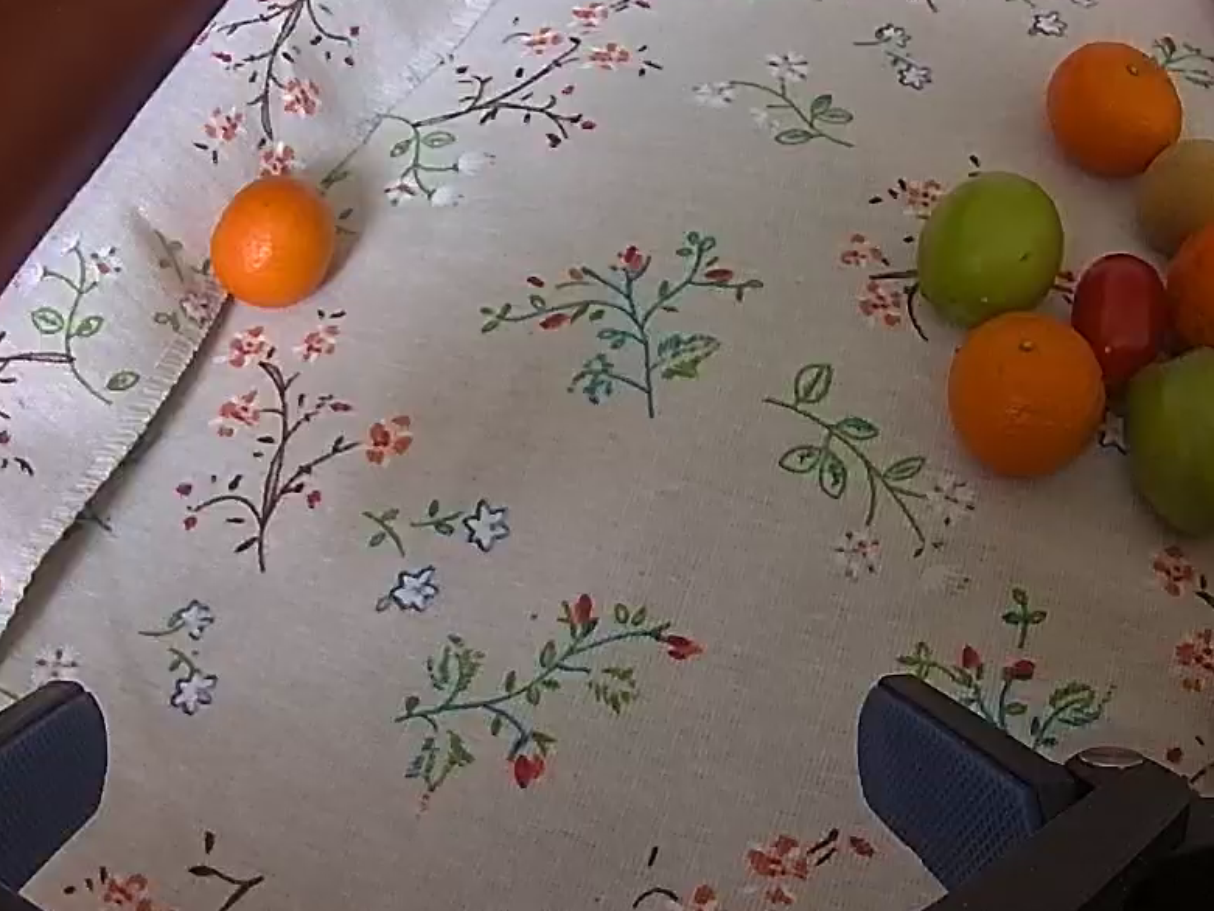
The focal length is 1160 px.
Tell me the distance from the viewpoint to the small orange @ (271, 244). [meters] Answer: The camera is 0.253 m from the small orange @ (271, 244).
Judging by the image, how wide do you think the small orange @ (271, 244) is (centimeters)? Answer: Around 2.8 cm across.
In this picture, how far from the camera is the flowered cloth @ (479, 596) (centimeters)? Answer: 21.9 cm.
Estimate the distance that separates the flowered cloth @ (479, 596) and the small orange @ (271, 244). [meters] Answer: Straight line: 0.092 m.
